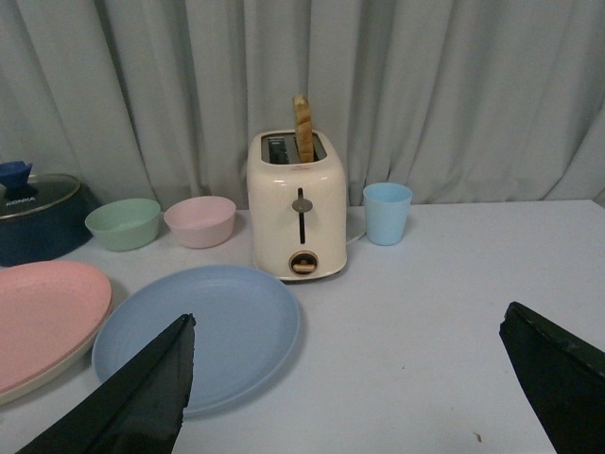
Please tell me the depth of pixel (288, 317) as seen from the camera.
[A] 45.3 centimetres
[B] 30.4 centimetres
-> [A] 45.3 centimetres
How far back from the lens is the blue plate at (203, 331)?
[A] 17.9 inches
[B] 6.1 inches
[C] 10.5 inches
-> [A] 17.9 inches
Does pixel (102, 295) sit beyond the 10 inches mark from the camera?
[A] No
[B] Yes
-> [B] Yes
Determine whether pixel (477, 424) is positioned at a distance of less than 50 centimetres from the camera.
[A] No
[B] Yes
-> [B] Yes
